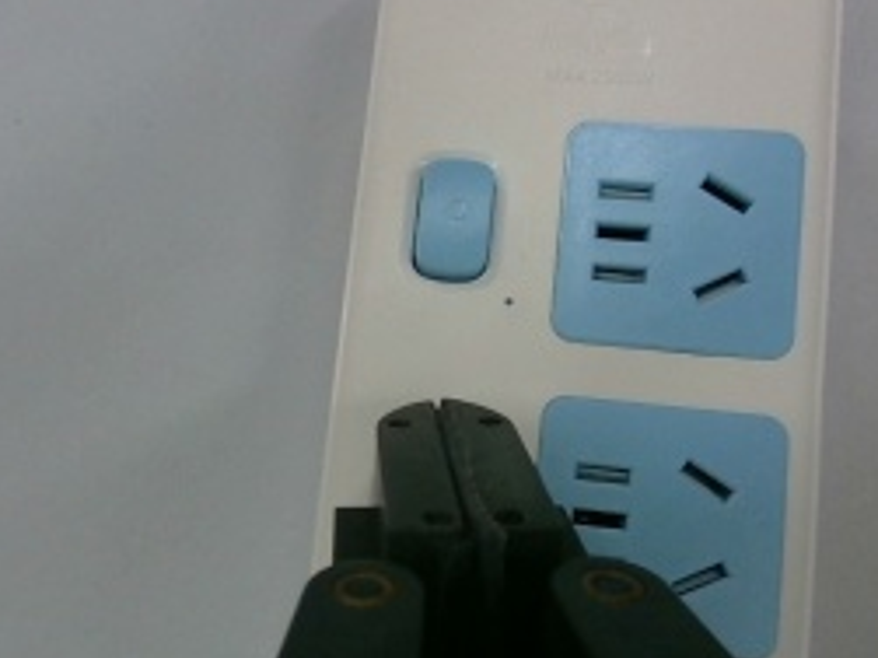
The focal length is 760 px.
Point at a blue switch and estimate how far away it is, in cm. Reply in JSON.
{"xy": [452, 215], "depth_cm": 11.7}
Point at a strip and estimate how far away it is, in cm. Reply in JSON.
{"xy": [390, 257], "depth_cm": 12.0}
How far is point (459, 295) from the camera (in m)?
0.117
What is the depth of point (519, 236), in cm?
11.6
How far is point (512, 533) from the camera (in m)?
0.075
